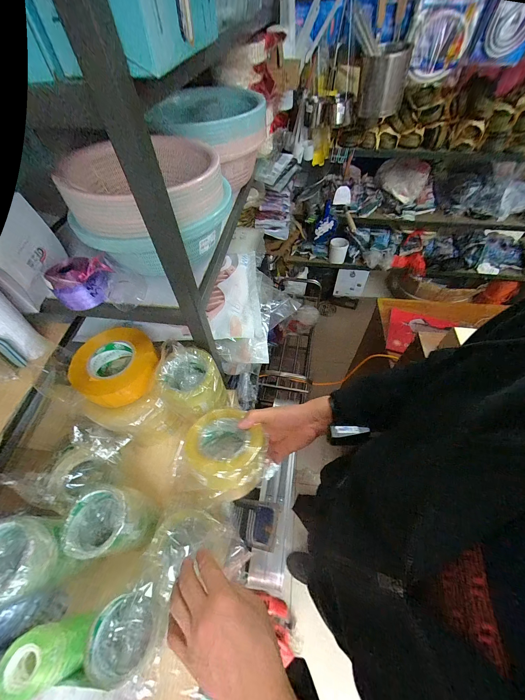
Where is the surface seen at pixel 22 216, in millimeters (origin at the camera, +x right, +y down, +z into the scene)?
(-443, -246, 487)

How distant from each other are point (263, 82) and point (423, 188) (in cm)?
103.5

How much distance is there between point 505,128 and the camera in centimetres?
113.9

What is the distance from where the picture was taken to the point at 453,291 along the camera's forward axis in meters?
1.825

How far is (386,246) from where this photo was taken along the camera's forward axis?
1.651 m

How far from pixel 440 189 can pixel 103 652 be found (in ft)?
6.555

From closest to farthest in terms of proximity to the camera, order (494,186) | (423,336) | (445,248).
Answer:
1. (423,336)
2. (494,186)
3. (445,248)

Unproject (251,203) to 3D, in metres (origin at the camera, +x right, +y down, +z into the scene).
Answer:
(-0.037, -0.474, 0.856)

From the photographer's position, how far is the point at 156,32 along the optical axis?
23.5cm

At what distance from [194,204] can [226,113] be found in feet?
1.717

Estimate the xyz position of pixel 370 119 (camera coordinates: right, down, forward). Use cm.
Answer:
(45.2, -96.6, 110.6)

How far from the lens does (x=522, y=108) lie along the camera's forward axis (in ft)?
3.619

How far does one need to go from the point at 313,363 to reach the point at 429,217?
1092mm

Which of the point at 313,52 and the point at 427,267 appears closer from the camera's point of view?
the point at 313,52

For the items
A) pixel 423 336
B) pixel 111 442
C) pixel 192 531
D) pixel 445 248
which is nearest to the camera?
pixel 192 531

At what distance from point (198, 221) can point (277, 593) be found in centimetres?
94.8

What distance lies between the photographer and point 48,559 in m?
0.350

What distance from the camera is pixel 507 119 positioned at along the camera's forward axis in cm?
111.4

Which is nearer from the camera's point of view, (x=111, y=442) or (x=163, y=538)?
(x=163, y=538)

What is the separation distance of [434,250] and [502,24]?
0.953m

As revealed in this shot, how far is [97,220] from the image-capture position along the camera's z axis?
16.26 inches

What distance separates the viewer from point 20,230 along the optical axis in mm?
479

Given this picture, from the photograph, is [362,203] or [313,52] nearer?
[313,52]
